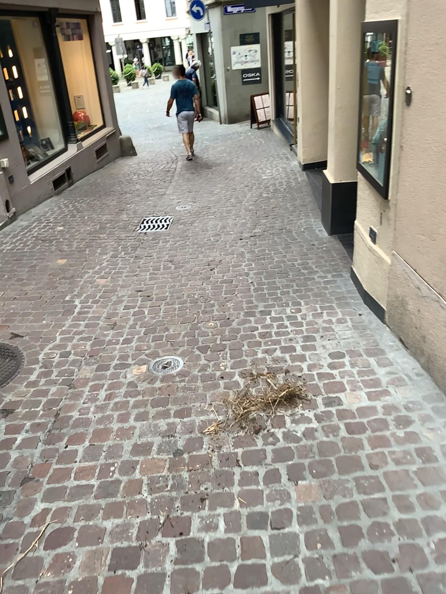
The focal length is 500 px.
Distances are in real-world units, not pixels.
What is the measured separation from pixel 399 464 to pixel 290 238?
9.77 ft

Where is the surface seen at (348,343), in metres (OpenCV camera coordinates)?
(0.74, 0.31, 2.90)

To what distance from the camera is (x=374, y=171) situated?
3107 mm

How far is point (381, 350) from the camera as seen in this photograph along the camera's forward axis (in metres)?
2.77

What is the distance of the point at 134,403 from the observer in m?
2.57

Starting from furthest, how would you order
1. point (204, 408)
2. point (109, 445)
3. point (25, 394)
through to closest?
point (25, 394) → point (204, 408) → point (109, 445)

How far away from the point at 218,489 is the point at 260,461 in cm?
22

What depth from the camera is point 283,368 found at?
2.72 meters

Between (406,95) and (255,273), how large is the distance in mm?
1973

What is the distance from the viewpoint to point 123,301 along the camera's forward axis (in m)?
3.78

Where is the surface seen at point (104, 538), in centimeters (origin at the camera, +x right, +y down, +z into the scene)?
(-43, 91, 182)

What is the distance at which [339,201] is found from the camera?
450cm

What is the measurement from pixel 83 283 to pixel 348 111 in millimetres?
2661

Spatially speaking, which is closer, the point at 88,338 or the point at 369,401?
the point at 369,401

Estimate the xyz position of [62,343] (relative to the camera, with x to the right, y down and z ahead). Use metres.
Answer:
(-1.04, 0.35, 3.25)

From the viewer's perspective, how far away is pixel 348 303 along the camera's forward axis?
340cm

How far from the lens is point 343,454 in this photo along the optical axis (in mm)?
2057

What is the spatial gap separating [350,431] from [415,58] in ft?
5.51

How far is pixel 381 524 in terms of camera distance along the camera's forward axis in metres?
1.72

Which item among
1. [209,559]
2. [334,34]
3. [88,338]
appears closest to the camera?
[209,559]

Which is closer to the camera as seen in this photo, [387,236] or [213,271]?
[387,236]

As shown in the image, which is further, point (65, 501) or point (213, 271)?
point (213, 271)

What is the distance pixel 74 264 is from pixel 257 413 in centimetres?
280
